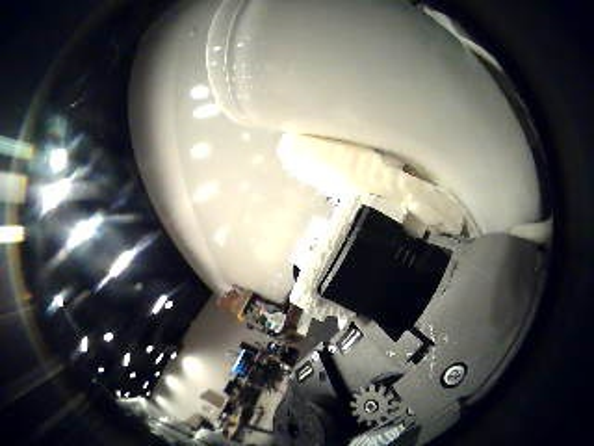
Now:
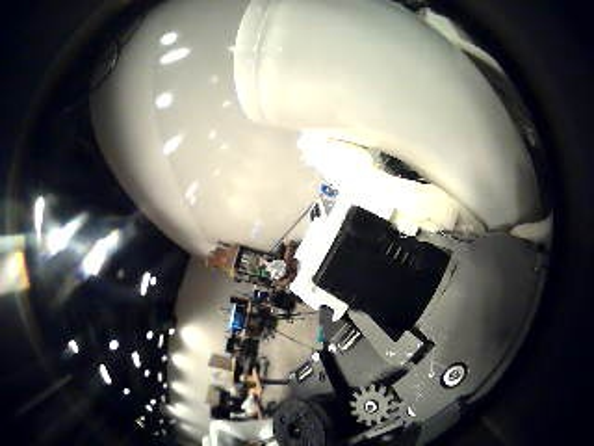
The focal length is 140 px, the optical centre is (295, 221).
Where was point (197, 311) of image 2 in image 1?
[204, 346]
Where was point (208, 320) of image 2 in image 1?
[212, 357]
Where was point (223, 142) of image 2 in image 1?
[229, 199]
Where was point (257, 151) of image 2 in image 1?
[254, 209]
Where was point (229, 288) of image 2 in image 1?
[242, 333]
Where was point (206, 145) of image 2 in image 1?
[218, 201]
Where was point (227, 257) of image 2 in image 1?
[238, 300]
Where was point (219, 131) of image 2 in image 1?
[225, 190]
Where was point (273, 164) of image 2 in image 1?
[268, 221]
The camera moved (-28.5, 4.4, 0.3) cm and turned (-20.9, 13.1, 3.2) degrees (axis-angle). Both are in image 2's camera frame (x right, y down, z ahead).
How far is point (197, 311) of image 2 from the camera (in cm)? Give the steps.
Same point in image 1: (204, 346)
Lens distortion: too large to triangulate
Estimated depth ≈ 446.9 cm
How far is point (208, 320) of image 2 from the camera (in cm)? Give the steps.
Same point in image 1: (212, 357)
Lens distortion: too large to triangulate
Estimated depth ≈ 437.2 cm
